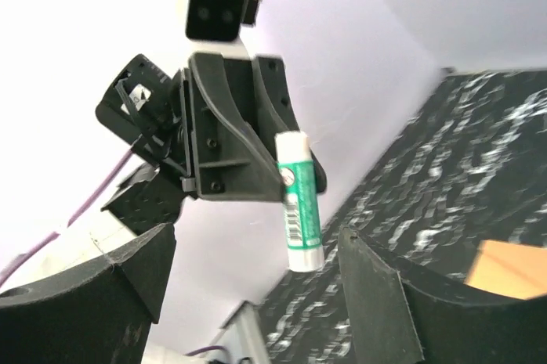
width (the separate white cap at (x=291, y=141)): 2 centimeters
depth to the separate white cap at (x=291, y=141): 18 centimeters
